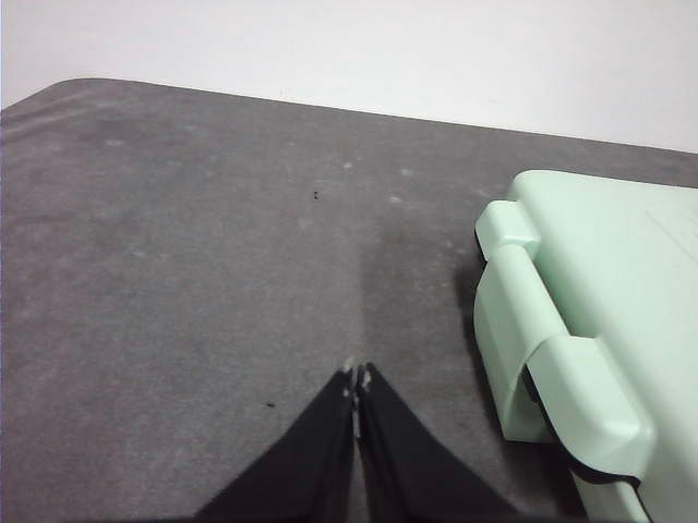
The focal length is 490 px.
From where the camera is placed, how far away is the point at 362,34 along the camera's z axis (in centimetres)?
62.7

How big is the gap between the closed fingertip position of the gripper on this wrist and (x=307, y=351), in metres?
0.169

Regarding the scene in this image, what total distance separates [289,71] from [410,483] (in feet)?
2.133

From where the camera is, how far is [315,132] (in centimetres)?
59.5

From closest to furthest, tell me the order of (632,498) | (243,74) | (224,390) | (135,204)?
(632,498) < (224,390) < (135,204) < (243,74)

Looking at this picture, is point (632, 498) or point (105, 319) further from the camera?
point (105, 319)

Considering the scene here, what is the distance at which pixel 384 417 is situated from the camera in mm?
92

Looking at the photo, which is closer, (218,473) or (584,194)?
(218,473)

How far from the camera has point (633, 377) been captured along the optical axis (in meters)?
0.181

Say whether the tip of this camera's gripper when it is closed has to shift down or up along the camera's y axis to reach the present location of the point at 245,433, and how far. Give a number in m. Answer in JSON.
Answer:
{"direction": "down", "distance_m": 0.052}

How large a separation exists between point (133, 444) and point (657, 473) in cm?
21.0

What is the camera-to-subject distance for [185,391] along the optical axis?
0.833ft

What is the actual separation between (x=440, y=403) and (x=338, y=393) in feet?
0.591

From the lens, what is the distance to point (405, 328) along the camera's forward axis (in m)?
0.316

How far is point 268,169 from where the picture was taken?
1.605 feet

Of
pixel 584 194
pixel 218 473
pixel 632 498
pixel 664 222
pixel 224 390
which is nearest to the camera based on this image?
pixel 632 498

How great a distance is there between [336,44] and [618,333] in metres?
0.548

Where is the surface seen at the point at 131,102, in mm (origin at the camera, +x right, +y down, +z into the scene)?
(-268, -189, 591)

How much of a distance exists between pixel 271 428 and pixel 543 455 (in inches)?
5.34

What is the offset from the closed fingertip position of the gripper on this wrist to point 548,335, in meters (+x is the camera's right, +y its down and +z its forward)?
(0.079, 0.001, 0.086)

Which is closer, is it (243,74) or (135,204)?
(135,204)

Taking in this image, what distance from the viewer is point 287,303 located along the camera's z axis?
32.2 cm

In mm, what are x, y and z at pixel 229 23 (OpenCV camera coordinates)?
(-159, -297, 619)

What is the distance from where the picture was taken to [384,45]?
635 mm

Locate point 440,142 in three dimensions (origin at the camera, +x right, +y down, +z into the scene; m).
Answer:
(0.104, -0.151, 0.623)

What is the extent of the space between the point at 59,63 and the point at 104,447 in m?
0.604

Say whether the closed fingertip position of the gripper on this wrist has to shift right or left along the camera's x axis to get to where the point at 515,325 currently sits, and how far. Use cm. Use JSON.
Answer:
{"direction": "right", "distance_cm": 7.2}
